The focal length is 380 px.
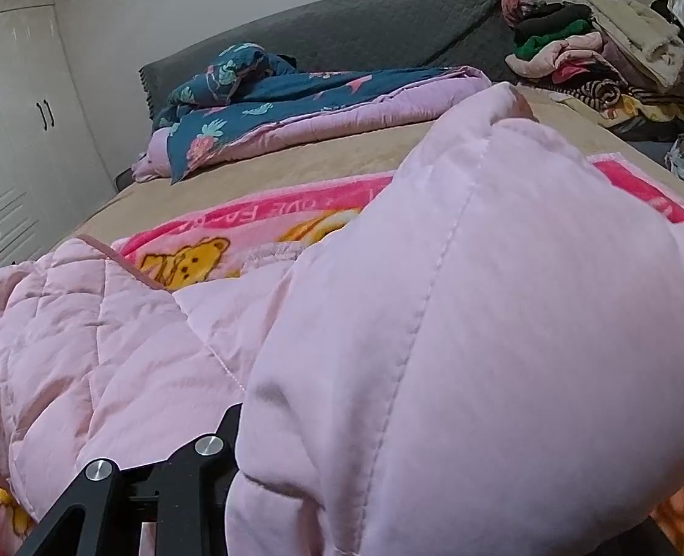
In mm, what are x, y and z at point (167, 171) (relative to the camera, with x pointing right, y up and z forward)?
(-744, 451, 1428)

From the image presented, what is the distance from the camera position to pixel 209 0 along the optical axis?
68.23 inches

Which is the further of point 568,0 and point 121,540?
point 568,0

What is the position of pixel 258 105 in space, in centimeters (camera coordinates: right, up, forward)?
(-32.6, 66.5, 132.4)

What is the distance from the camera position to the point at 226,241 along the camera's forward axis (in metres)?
0.608

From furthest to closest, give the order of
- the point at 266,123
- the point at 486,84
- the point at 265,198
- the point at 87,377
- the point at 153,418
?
the point at 266,123, the point at 486,84, the point at 265,198, the point at 87,377, the point at 153,418

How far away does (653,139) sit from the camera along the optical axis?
3.596 ft

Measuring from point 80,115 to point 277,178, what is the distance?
2.438 m

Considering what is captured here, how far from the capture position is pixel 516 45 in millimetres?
1475

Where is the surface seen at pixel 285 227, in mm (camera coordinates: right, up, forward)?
(-89, 79, 590)

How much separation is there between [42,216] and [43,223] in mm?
50

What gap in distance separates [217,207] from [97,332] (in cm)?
64.8

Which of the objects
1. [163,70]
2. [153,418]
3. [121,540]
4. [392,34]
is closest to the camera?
[121,540]

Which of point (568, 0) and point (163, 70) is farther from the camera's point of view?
point (163, 70)

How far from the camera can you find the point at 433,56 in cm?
163.0

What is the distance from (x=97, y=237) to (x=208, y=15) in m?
1.658

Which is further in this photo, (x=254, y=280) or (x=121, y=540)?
(x=254, y=280)

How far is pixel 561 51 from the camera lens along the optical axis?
1.121 metres

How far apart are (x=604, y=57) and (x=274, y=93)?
1.382m

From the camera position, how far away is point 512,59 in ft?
4.926

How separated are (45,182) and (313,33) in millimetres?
1983

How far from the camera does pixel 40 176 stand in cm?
184.9

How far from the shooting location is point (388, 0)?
5.170ft
